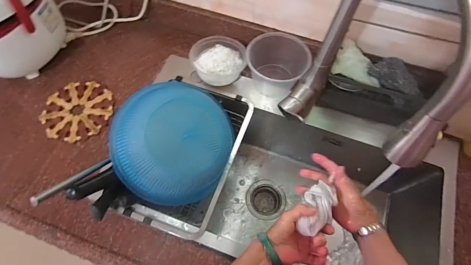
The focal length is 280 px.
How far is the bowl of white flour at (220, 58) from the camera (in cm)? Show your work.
Edges: (189, 60), (246, 60)
Physical size ≈ 14.0 cm
Size in the image = 246 − 189 = 57 px
Distance = focal length × physical size / size in the image = 280 × 14.0 / 57 = 68.8 cm
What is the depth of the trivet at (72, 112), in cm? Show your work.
Edges: (40, 114), (112, 114)
Physical size ≈ 17.1 cm
Size in the image = 112 − 40 = 72 px
Distance = focal length × physical size / size in the image = 280 × 17.1 / 72 = 66.5 cm
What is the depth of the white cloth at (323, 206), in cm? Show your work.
Edges: (322, 180), (306, 236)
Physical size ≈ 10.0 cm
Size in the image = √((322 − 306)² + (236 − 180)²) = 58 px
Distance = focal length × physical size / size in the image = 280 × 10.0 / 58 = 48.3 cm
